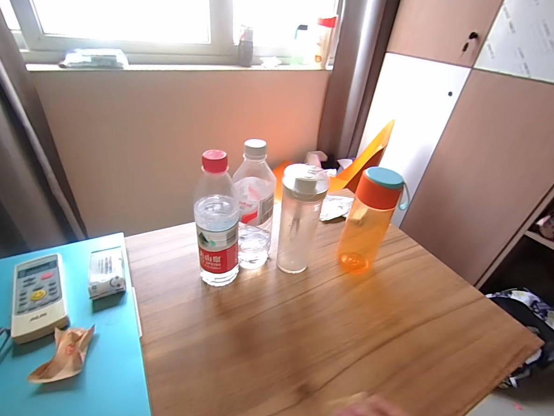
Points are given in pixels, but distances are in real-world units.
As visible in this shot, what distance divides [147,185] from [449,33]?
146.5 cm

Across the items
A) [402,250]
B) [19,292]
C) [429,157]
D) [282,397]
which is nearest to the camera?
[282,397]

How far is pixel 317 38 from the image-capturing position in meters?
1.375

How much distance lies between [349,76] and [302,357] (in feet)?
4.894

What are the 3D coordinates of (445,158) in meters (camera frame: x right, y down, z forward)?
(0.762, -0.223, 1.222)

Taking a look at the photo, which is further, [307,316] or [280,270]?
[280,270]

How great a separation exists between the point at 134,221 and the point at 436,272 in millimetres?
1279

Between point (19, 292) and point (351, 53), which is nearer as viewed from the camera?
point (19, 292)

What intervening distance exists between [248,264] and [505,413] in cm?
125.9

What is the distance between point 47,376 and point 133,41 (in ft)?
4.091

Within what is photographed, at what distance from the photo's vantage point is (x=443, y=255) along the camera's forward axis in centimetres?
127.4

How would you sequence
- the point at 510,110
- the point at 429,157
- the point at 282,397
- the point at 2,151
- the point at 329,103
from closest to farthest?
1. the point at 282,397
2. the point at 2,151
3. the point at 510,110
4. the point at 429,157
5. the point at 329,103

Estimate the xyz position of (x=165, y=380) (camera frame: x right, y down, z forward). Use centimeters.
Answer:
(-13.6, 21.1, 33.0)

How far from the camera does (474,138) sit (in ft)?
3.663

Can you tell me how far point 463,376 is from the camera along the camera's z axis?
0.364 metres

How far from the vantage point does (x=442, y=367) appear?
37.5 centimetres

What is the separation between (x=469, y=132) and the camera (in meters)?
1.123

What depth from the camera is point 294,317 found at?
16.31 inches

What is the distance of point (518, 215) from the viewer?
3.410 feet

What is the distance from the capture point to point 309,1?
1.256 m

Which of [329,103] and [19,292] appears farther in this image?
[329,103]

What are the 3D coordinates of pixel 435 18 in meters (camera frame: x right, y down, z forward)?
(0.658, -0.784, 1.120)

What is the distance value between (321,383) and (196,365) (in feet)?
0.532
